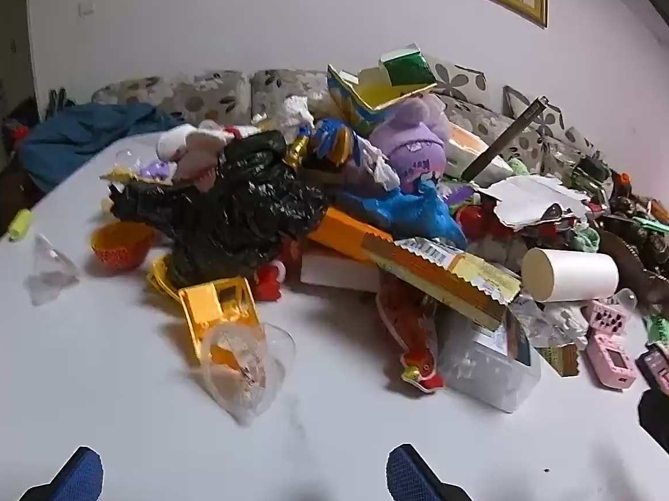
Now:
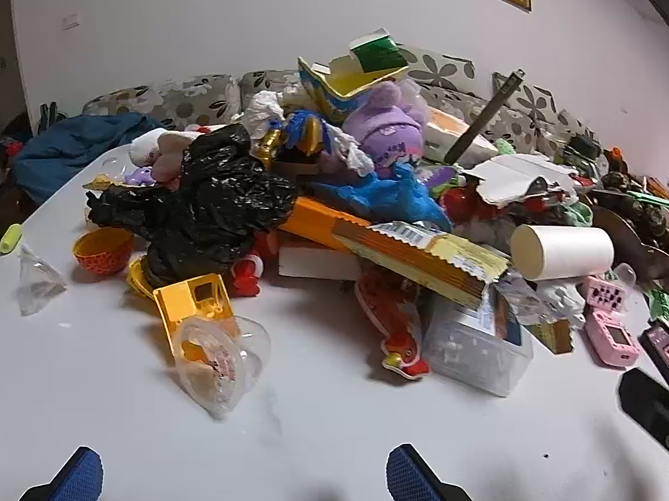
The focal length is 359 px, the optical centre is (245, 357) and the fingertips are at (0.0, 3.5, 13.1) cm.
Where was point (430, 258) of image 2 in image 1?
[455, 279]
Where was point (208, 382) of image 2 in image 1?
[233, 387]
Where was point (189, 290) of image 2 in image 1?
[215, 292]
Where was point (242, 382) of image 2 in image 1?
[272, 389]
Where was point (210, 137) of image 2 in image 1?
[247, 142]
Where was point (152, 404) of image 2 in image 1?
[169, 406]
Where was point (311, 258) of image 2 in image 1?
[332, 267]
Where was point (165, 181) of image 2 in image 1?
[190, 179]
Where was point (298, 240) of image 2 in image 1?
[324, 250]
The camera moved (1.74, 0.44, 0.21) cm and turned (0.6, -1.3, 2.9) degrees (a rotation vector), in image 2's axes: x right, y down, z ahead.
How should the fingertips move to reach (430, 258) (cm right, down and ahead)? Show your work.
Match in image 1: (455, 279)
Lens distortion: too large to triangulate
Estimated depth ≈ 14.6 cm
Right of the camera ≈ 8.6 cm
Down from the camera ≈ -4.6 cm
From the fingertips = (right, down, depth) - fingertips = (8.6, -4.6, 14.6) - (0.0, 3.5, 13.1) = (8.6, -8.1, 1.5) cm
Would the fingertips close on that exact spot? no
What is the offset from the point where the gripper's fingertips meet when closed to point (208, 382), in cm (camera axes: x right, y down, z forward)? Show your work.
Match in image 1: (233, 387)
Lens distortion: small
With the camera's turn undone = (233, 387) rotated by (-0.6, 1.3, -2.9) degrees = (243, 391)
Parallax in x = 243 - 208 = 35 px
Pixels from centre = 243 - 245 = -2 px
Depth = (focal length * move right - pixels from centre * move ahead) / parallax = (359 * 1.74 - (-2) * 0.21) / 35 = (624.66 - (-0.42)) / 35 = 625.08 / 35 = 17.9 cm
Right of the camera = (x - centre x) * depth / focal length = (208 - 245) * 17.9 / 359 = -1.8 cm
Down from the camera = (y - centre y) * depth / focal length = (382 - 357) * 17.9 / 359 = 1.2 cm
From the fingertips = (right, down, depth) - fingertips = (-1.8, 1.2, 17.9) - (0.0, 3.5, 13.1) = (-1.8, -2.3, 4.8) cm
Would the fingertips close on that exact spot? no
